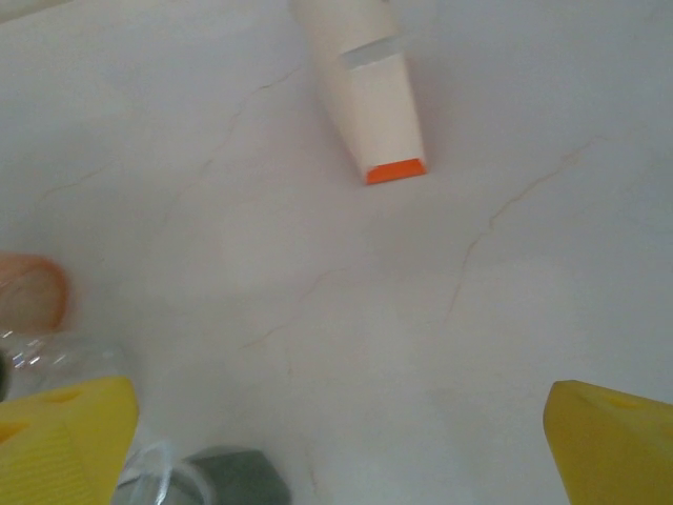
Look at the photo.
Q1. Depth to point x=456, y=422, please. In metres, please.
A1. The distance between the lens and point x=456, y=422 is 0.28 metres.

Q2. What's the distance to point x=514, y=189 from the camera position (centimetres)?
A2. The distance between the lens and point x=514, y=189 is 32 centimetres.

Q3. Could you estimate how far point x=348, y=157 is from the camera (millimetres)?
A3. Point x=348, y=157 is at a depth of 366 millimetres.

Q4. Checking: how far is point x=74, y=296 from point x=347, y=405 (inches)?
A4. The actual distance between point x=74, y=296 and point x=347, y=405 is close to 11 inches.

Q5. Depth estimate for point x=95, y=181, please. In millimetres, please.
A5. Point x=95, y=181 lies at roughly 424 millimetres from the camera.

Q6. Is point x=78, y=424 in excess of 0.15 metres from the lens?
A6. no

